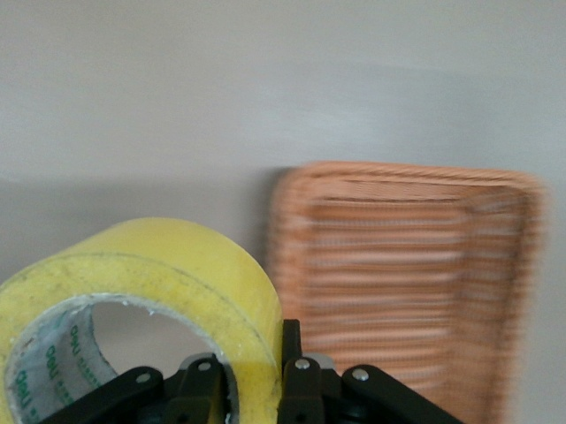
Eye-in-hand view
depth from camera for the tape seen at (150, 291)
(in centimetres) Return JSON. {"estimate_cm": 10.3}
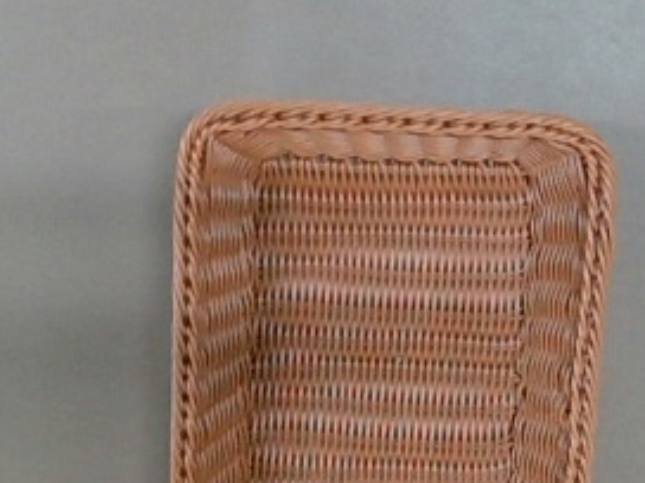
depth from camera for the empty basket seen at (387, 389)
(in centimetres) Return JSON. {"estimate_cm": 58.0}
